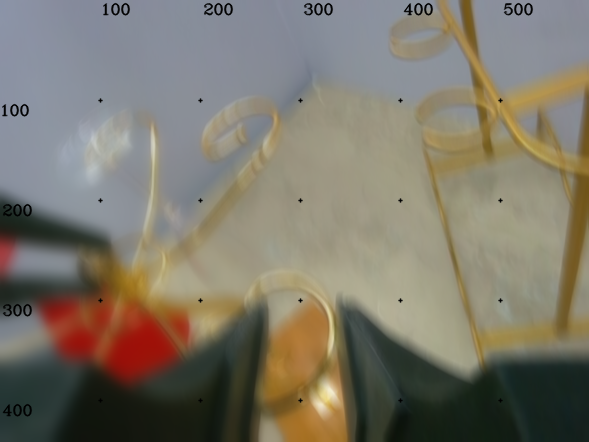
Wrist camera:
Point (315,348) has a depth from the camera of 47 cm.
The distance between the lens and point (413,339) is 45 cm.
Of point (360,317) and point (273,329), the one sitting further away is point (273,329).
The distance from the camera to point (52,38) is 55 cm.
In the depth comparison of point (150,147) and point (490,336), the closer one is point (490,336).
